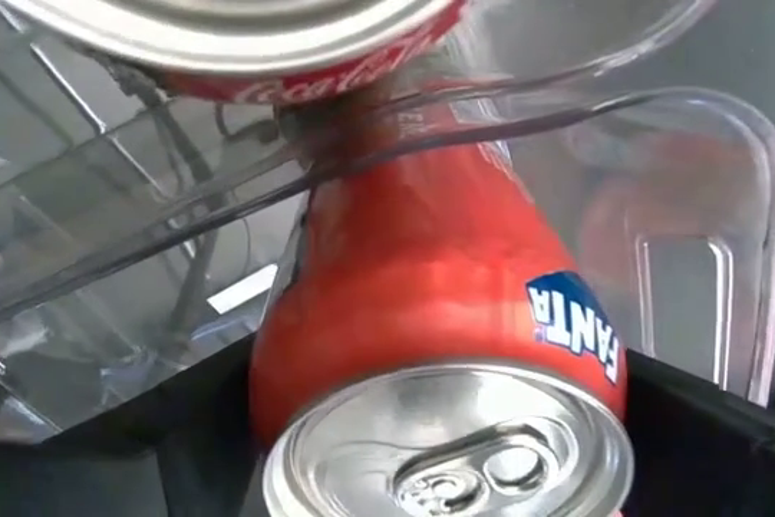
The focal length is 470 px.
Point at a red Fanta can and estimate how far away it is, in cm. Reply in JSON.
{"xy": [439, 366], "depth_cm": 5.9}
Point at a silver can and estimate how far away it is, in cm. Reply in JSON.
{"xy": [475, 438], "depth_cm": 6.7}
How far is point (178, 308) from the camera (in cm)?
19.7
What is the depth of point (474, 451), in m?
0.067
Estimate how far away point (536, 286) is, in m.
0.066
